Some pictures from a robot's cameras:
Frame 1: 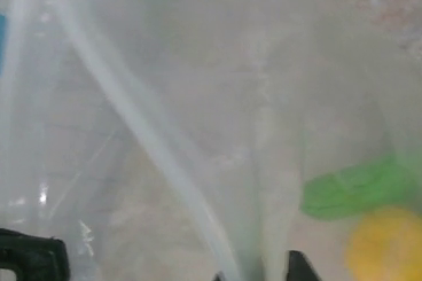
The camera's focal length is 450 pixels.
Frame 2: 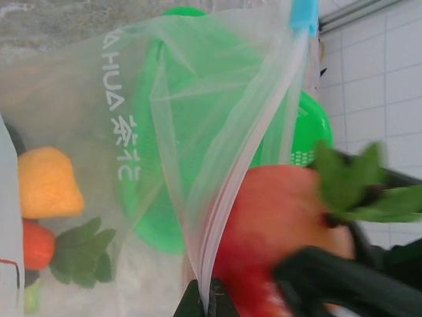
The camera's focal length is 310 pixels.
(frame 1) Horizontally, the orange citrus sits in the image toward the right.
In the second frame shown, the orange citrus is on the left.
